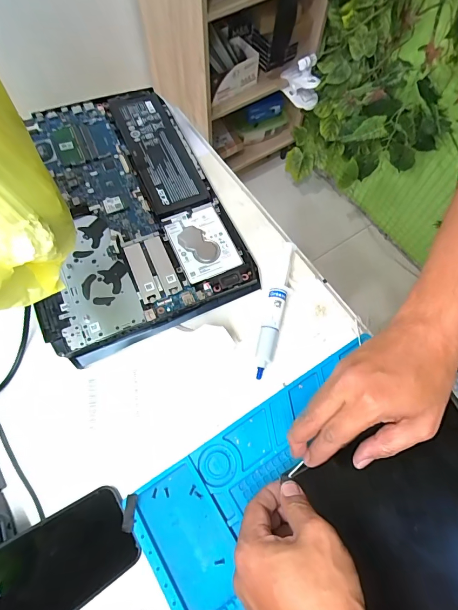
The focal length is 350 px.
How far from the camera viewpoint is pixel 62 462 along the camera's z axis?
0.363m

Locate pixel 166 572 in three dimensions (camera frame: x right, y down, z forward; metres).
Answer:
(-0.057, 0.243, 0.321)

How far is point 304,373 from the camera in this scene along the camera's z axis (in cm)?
39.9

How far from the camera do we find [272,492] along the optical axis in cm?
33.0

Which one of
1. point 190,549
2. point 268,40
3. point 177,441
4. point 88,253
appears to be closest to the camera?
point 190,549

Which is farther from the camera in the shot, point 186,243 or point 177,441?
point 186,243

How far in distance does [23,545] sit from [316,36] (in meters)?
1.360

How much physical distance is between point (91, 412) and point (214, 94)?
3.294 ft

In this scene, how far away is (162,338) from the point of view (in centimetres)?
40.7

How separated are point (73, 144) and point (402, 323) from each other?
47.8 cm

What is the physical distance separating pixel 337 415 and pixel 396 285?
44.18 inches

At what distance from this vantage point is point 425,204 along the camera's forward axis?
113.0 centimetres

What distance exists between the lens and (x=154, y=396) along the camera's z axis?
1.290 ft

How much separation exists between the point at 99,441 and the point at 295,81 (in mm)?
1160

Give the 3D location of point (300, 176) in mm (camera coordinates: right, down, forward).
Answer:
(263, -471, 1298)

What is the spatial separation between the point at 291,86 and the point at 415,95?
38.6cm

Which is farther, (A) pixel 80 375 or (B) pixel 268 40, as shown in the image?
(B) pixel 268 40

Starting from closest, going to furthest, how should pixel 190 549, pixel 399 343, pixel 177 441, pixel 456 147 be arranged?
1. pixel 399 343
2. pixel 190 549
3. pixel 177 441
4. pixel 456 147

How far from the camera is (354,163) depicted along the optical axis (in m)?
1.047

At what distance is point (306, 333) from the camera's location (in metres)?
0.421

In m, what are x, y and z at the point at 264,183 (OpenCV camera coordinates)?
(0.145, -0.491, 1.431)

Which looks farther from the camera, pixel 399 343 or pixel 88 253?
pixel 88 253

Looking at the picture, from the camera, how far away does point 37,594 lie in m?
0.275
